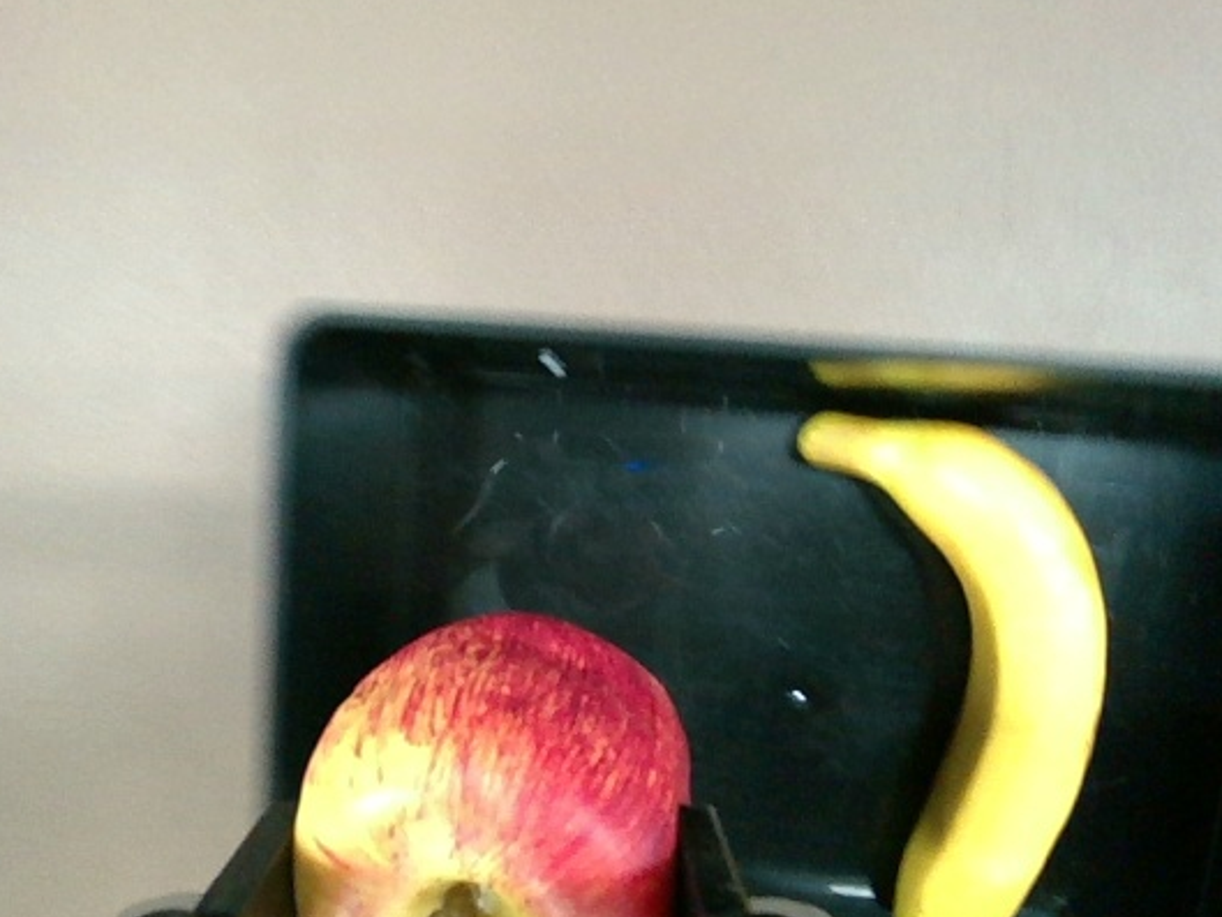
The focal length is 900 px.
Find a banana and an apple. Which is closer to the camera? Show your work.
Banana: pixel (992, 513), depth ≈ 27.6 cm
Apple: pixel (495, 786), depth ≈ 12.9 cm
Compare the depths: 12.9 < 27.6
Closer: apple
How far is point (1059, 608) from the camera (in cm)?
27.1
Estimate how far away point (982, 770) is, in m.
0.285
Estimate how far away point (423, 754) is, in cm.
13.2
